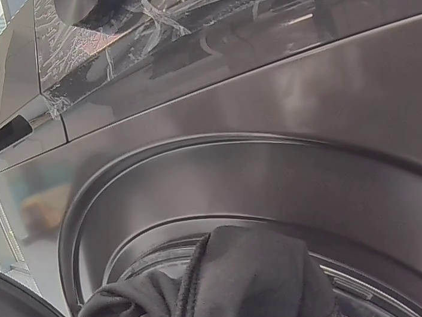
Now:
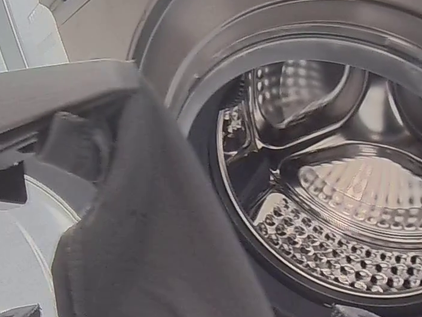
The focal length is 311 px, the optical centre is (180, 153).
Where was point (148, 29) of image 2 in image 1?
[78, 210]
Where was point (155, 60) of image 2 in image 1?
[86, 244]
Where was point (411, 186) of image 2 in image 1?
hidden
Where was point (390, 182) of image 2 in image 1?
hidden
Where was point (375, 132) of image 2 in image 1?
hidden
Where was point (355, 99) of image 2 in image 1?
hidden
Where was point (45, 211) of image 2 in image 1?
out of view
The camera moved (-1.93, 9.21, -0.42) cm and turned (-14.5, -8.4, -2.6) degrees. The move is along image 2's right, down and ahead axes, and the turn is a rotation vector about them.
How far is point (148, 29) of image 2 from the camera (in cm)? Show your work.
In image 1: (78, 210)
Lens distortion: too large to triangulate
Depth ≈ 27.3 cm
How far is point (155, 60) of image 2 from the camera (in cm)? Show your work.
In image 1: (86, 244)
Lens distortion: too large to triangulate
Depth ≈ 29.2 cm
